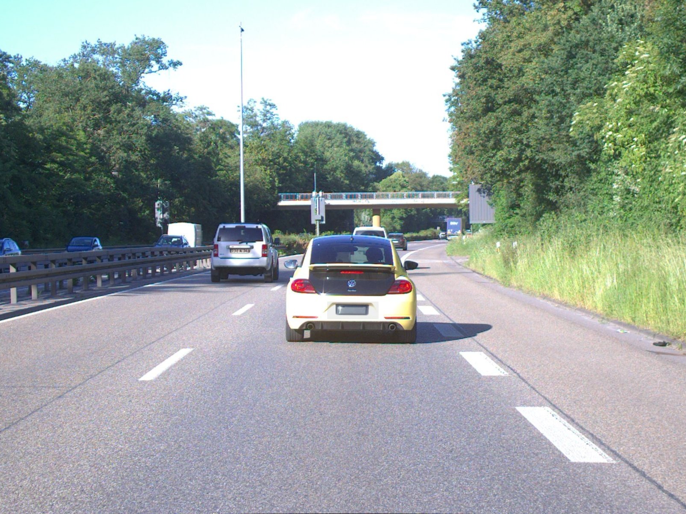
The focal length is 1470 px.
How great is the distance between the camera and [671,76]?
119 ft

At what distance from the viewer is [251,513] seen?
26.1 ft

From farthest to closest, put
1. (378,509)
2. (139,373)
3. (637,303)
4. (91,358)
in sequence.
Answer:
(637,303) > (91,358) > (139,373) > (378,509)

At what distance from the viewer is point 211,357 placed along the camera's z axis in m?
17.3

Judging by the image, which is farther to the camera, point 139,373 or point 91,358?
point 91,358

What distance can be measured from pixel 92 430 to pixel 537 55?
4525 centimetres

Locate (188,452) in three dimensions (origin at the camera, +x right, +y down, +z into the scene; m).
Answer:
(-1.07, 1.34, 10.14)

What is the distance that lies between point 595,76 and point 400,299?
3248cm

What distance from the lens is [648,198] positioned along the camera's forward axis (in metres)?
39.0

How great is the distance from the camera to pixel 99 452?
10079 millimetres

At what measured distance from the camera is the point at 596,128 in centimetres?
4769

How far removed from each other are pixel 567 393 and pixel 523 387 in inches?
22.2

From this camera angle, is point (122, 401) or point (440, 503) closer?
point (440, 503)

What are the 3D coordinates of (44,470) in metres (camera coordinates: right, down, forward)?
(-1.89, 1.35, 9.32)

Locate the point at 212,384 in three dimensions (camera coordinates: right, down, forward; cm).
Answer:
(-129, 124, 1449)

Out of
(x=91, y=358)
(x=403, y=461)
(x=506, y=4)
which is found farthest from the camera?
(x=506, y=4)

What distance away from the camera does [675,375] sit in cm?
1593

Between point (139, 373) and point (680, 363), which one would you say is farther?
point (680, 363)

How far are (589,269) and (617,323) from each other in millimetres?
4952

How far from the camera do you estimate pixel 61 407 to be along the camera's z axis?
1237 cm

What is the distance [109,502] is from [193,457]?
1.67 metres

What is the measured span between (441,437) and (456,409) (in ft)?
5.88

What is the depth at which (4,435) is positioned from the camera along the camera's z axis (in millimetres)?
10768
